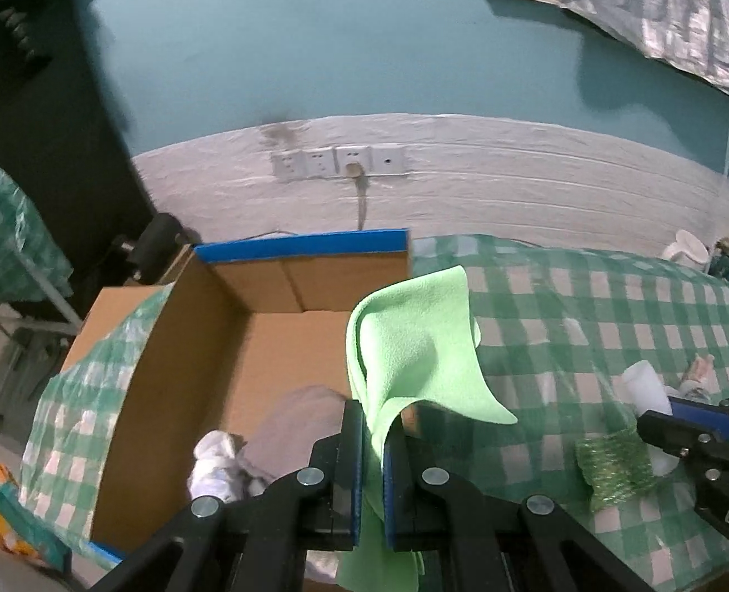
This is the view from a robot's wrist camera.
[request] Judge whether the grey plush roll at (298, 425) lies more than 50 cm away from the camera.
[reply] No
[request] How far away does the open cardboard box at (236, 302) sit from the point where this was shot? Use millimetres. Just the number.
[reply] 393
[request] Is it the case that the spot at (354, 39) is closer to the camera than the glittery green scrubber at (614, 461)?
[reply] No
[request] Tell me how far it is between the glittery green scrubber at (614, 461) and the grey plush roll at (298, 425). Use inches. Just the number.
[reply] 11.9
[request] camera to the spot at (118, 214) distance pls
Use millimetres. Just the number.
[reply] 830
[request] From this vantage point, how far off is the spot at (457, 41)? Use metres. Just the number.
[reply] 0.530
